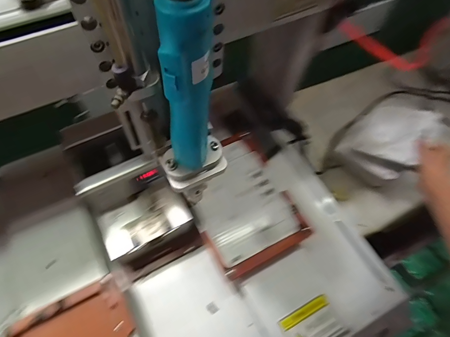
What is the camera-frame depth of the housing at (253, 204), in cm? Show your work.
Opposite edges: (223, 147), (282, 239)
Actual size across the view ≈ 18.2 cm
Apparent size = √((282 − 223)² + (239 − 147)²) = 109 px
Focal length ≈ 290 px
Distance = focal length × actual size / apparent size = 290 × 18.2 / 109 = 48.4 cm
